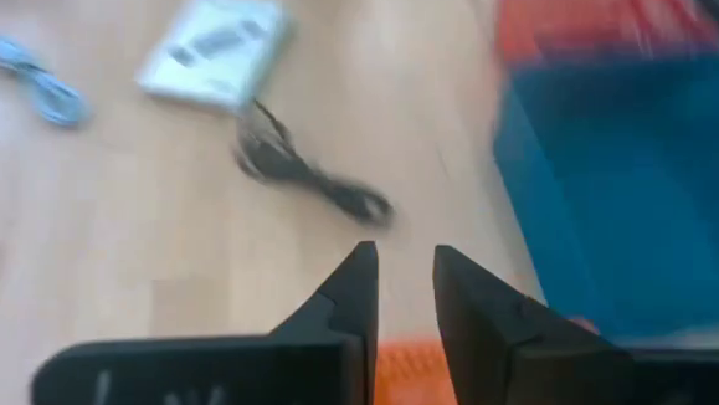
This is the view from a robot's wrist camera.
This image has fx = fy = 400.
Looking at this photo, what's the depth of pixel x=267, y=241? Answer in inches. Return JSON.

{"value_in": 10.8}

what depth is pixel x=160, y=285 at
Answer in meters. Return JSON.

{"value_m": 0.258}

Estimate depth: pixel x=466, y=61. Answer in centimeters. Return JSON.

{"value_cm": 36.2}

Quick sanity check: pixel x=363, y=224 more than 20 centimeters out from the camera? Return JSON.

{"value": true}

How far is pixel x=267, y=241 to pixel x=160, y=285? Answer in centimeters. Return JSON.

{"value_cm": 7.0}

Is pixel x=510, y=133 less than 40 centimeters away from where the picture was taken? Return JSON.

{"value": true}

